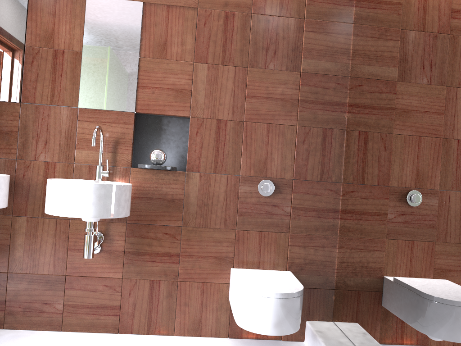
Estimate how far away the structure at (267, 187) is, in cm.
233.2
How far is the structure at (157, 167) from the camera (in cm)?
230.4
